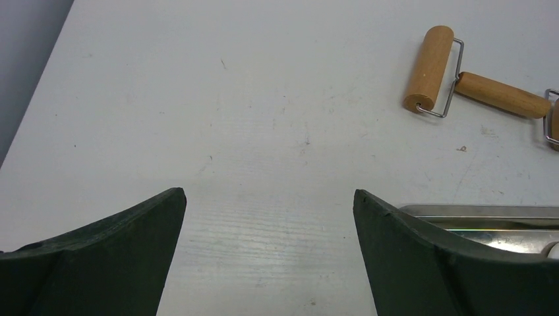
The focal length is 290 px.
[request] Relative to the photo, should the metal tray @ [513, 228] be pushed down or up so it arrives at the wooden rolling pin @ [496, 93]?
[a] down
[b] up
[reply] [b]
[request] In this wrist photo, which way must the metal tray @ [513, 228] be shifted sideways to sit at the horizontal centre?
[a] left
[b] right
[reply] [a]
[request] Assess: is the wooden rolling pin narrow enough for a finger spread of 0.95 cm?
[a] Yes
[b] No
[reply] [b]
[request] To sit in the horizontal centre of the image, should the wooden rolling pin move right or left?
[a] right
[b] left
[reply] [b]
